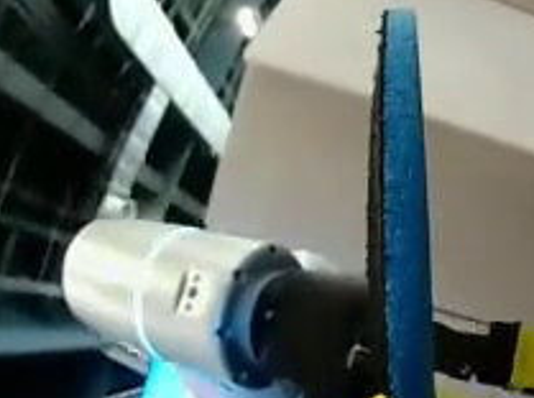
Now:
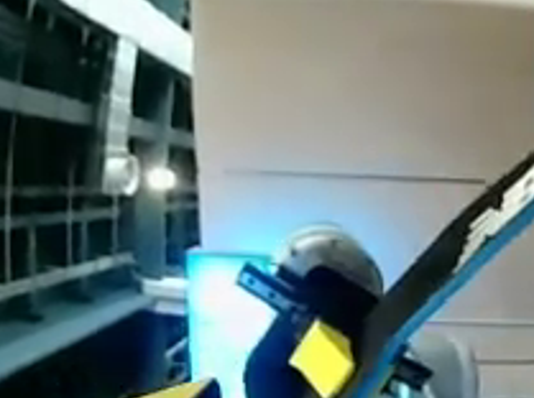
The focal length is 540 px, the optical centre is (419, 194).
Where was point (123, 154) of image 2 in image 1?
[125, 196]
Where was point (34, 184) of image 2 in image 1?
[31, 190]
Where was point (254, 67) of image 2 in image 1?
[286, 149]
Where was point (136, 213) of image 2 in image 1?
hidden
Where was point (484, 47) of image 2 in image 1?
[507, 191]
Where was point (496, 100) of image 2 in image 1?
[506, 246]
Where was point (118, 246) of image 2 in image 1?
hidden
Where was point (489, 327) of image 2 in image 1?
out of view
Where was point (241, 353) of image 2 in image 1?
out of view
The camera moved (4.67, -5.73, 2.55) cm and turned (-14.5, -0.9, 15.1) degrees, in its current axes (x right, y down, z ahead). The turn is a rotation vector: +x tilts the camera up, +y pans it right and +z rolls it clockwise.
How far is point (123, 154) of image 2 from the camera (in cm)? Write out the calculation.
Same point in image 1: (125, 196)
Lens distortion: too large to triangulate
Depth by eye ≈ 595.2 cm
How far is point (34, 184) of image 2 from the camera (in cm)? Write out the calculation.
Same point in image 1: (31, 190)
Lens distortion: too large to triangulate
Depth by eye ≈ 500.9 cm
